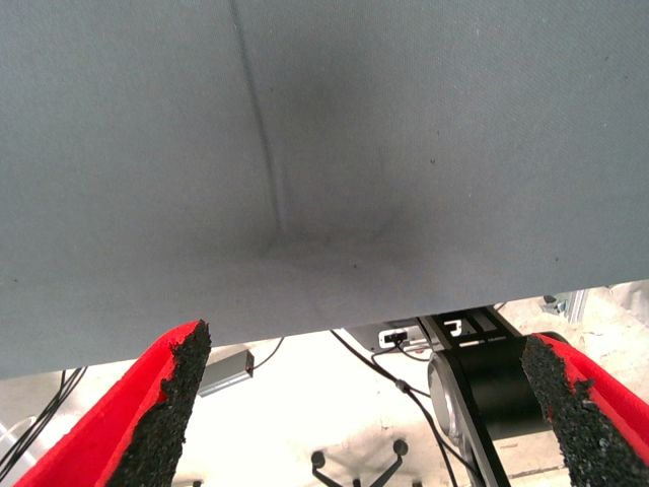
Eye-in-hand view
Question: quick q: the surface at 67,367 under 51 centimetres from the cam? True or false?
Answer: True

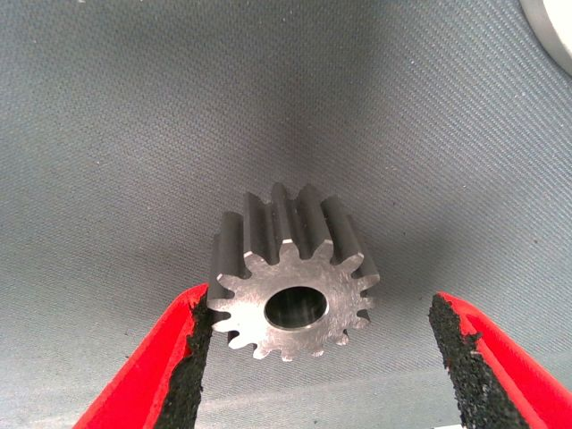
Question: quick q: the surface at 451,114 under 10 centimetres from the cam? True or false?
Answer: True

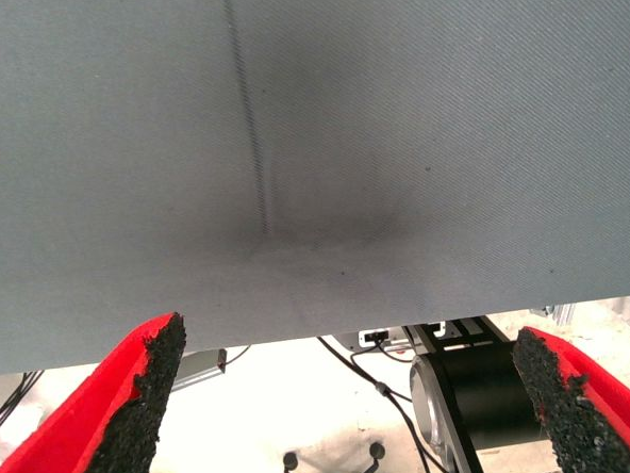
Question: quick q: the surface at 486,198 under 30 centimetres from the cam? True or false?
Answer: True

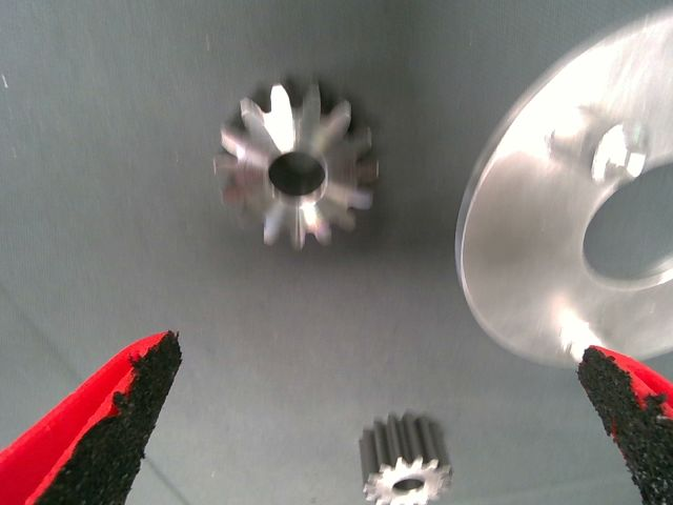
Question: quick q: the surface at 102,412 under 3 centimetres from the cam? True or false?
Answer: False

